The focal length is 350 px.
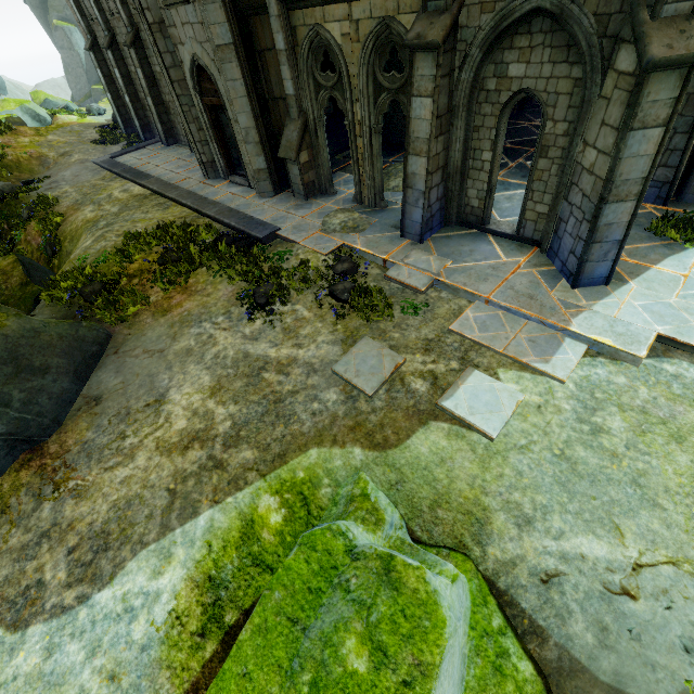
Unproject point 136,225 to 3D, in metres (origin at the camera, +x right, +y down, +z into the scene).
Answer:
(-7.17, -4.15, 11.80)

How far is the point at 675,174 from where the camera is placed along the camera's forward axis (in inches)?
322

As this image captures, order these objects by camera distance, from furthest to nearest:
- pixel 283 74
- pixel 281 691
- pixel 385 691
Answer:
1. pixel 283 74
2. pixel 281 691
3. pixel 385 691

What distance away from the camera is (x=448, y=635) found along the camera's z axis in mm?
3234

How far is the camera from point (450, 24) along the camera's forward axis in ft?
20.3

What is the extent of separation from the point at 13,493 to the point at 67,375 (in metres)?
2.35

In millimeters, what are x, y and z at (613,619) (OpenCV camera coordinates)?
(2941, 3013, 3834)

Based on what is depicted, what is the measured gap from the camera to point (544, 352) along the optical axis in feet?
20.1

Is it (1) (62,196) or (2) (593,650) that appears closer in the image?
(2) (593,650)

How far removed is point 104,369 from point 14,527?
10.8 ft

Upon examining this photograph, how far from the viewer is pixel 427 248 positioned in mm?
8695

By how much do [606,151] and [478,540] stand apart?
635 cm

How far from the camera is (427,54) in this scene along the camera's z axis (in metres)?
6.59

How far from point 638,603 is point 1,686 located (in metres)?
7.47

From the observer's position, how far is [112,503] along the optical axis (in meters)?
5.55

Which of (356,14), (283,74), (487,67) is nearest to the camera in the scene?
(487,67)

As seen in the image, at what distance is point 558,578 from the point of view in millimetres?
4113

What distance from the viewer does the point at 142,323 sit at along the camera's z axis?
8.73 meters

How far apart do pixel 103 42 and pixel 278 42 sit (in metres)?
16.2

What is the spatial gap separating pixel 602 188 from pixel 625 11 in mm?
2336

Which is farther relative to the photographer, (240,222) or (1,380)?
(240,222)

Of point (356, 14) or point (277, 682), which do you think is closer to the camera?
point (277, 682)

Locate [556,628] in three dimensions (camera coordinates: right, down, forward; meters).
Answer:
(2.38, 3.19, 3.93)
